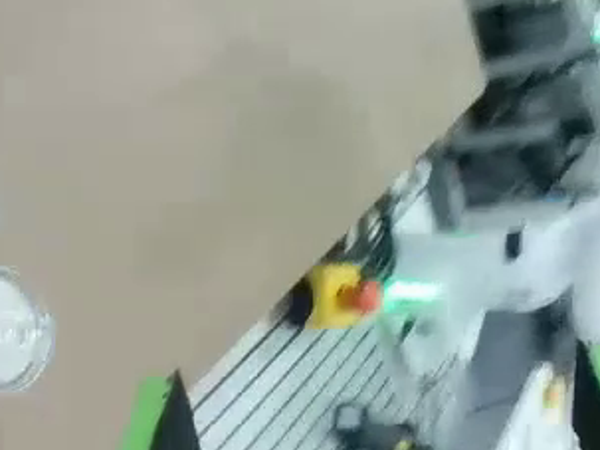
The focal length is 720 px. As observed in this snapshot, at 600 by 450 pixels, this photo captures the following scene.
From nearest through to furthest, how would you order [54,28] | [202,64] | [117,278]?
[54,28] → [117,278] → [202,64]

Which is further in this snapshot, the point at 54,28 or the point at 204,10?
the point at 204,10

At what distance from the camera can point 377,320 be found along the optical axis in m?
1.032

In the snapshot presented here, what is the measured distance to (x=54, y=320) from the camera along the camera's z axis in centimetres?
46.9

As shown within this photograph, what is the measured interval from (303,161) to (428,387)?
1.909 feet

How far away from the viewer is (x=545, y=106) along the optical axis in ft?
8.741

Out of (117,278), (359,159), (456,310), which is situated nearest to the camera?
(117,278)

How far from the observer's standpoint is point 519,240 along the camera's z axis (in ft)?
3.116

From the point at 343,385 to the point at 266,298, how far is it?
1.191 feet

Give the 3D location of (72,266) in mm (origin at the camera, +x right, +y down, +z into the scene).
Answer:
(-158, 31, 484)

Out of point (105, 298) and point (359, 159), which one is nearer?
point (105, 298)

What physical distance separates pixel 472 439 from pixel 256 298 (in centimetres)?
79.9

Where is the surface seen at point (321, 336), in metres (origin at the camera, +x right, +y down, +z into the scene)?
(0.027, 0.146, 0.935)

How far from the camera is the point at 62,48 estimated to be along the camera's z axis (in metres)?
0.480

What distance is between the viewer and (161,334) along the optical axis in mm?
549

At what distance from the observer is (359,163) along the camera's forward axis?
78.2 centimetres

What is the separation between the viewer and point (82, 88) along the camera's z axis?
49.4cm

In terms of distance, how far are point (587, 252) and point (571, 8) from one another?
61.61 inches

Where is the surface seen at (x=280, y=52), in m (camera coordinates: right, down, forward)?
(-0.020, -0.165, 0.678)

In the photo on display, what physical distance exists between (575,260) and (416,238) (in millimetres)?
249

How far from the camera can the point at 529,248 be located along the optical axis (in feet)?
3.058

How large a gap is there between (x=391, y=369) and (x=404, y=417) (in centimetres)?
8.7

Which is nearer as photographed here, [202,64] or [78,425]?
[78,425]
